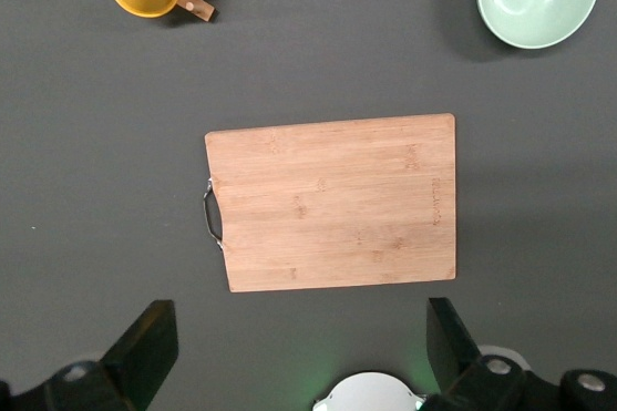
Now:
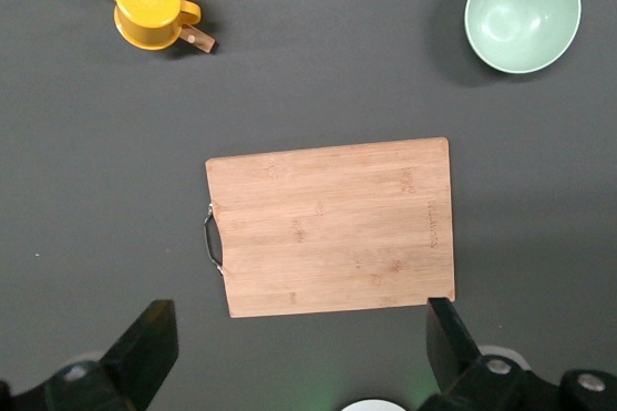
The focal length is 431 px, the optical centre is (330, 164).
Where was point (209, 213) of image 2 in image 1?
[209, 188]
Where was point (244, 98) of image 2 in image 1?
[244, 69]
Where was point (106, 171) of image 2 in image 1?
[102, 143]
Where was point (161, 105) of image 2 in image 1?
[158, 76]
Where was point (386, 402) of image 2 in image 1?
[385, 375]
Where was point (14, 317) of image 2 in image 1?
[12, 289]
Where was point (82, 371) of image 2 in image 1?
on the gripper
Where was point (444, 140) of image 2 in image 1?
[451, 116]
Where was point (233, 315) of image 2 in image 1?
[233, 289]
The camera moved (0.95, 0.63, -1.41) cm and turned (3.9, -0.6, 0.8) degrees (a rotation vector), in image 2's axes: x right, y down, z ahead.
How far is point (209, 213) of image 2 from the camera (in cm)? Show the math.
Same point in image 1: (209, 188)
Lens distortion: small
Corrected for the turn = (209, 188) rotated by (-3.9, 0.6, -0.8) degrees = (214, 219)
Shift in y = 219 − 213 = 6 px, too small to triangulate
Depth by eye ≈ 61.5 cm
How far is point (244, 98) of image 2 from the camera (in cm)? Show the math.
Same point in image 1: (244, 69)
Lens distortion: small
Corrected for the turn = (244, 69) rotated by (-3.9, 0.6, -0.8) degrees = (249, 101)
Shift in x = 249 − 244 = 5 px, too small to triangulate
Depth by eye ≈ 58.5 cm
